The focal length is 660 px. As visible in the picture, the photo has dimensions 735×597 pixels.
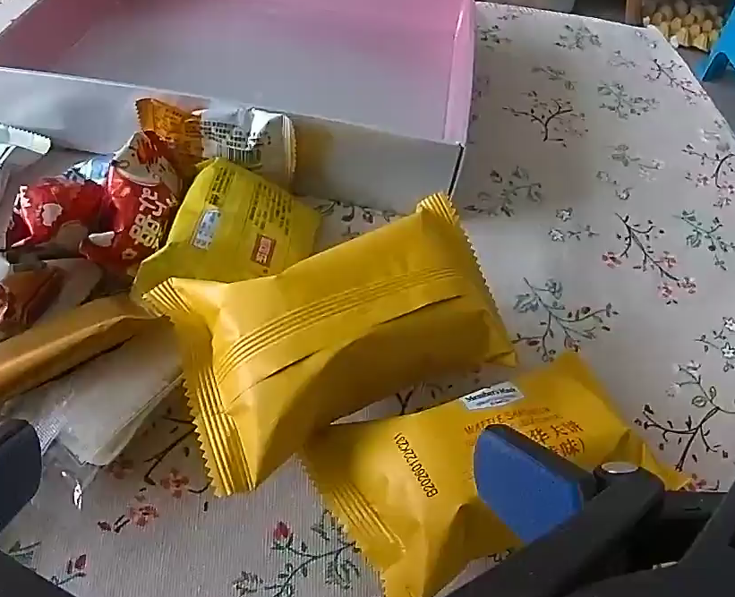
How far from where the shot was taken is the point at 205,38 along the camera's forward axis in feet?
1.305

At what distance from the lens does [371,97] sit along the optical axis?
1.232 ft

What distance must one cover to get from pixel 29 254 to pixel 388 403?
0.476ft

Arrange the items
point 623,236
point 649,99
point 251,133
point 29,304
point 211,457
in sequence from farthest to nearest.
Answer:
point 649,99 → point 623,236 → point 251,133 → point 29,304 → point 211,457

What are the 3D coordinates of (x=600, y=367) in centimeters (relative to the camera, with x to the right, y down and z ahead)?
(10.0, 3.0, 27.3)

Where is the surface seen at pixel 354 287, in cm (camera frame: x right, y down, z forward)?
(-0.4, -0.3, 20.4)

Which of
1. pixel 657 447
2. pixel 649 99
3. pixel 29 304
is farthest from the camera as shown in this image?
pixel 649 99

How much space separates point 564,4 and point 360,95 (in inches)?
40.15

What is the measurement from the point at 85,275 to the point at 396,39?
0.275m

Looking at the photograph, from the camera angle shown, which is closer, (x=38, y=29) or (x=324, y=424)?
(x=324, y=424)

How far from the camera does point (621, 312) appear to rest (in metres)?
0.295

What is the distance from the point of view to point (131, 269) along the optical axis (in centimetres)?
24.5

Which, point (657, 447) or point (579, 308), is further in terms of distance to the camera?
point (579, 308)

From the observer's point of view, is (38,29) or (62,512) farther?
(38,29)

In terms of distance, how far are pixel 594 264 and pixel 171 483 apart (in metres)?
0.218

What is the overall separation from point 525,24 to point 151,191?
0.342 m

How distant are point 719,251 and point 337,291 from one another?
0.245 m

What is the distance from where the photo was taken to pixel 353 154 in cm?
29.2

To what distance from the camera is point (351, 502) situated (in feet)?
0.624

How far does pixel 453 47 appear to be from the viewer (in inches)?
16.68

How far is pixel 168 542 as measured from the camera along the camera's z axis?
0.200 metres

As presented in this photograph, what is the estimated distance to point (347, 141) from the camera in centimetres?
28.8

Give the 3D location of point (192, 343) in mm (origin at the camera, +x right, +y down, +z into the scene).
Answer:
(-55, 14, 204)
